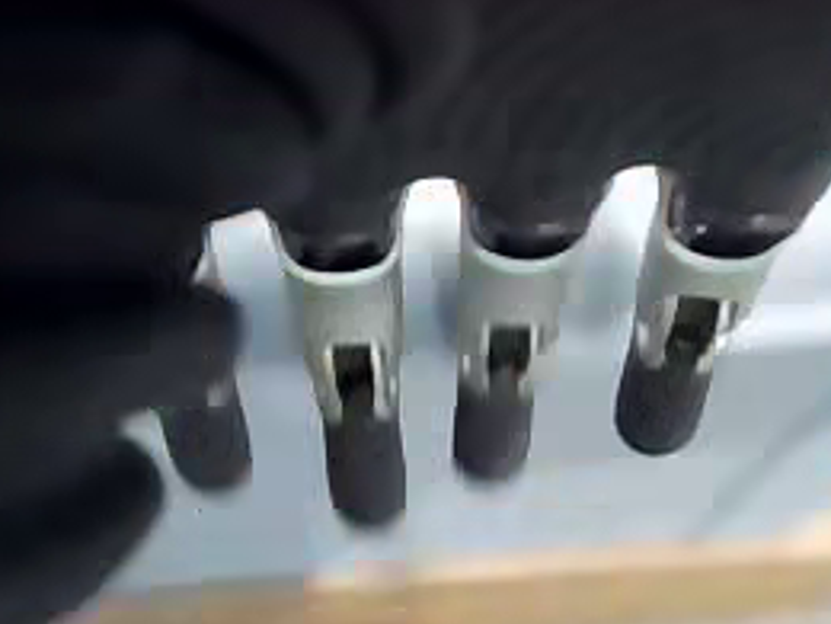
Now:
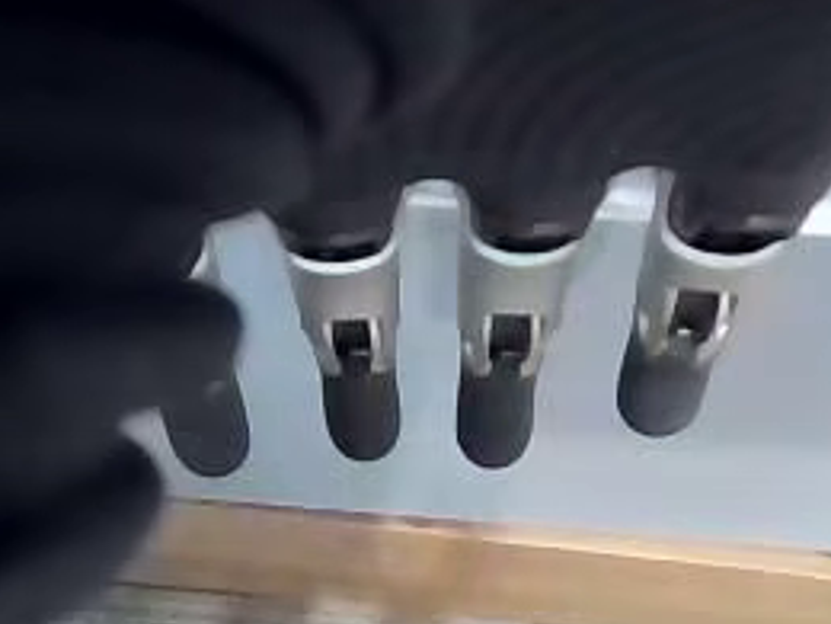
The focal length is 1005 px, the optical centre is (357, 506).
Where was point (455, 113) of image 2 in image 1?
on the gripper
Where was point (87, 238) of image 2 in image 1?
on the gripper
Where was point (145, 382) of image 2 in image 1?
on the gripper
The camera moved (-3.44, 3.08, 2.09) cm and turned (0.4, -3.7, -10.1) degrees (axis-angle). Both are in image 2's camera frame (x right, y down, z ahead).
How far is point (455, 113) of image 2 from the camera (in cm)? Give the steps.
Match in image 1: it moves with the camera, so can't triangulate
Depth by eye ~ 9.2 cm
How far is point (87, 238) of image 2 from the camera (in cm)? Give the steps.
Match in image 1: it moves with the camera, so can't triangulate
Depth by eye ~ 6.5 cm
